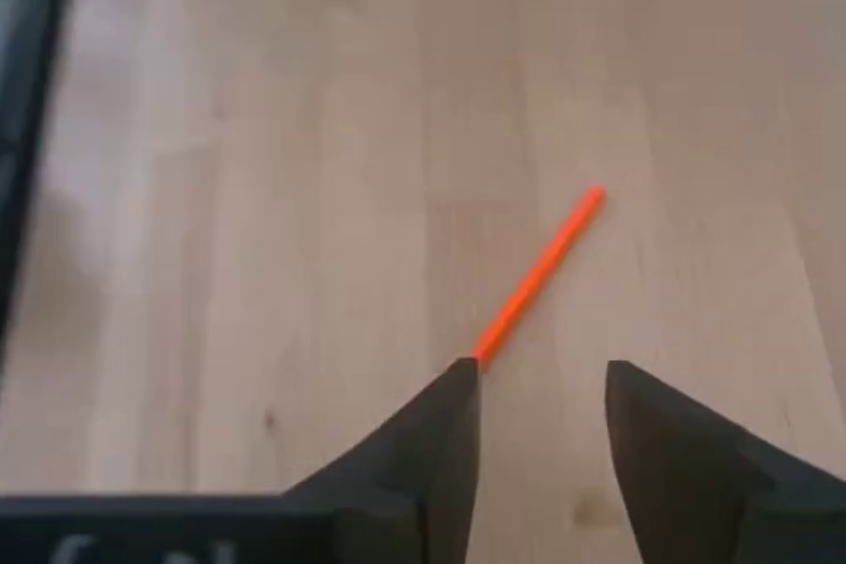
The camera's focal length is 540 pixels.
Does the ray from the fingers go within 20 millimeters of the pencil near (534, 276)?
yes
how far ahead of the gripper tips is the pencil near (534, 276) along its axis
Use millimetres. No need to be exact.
101 millimeters
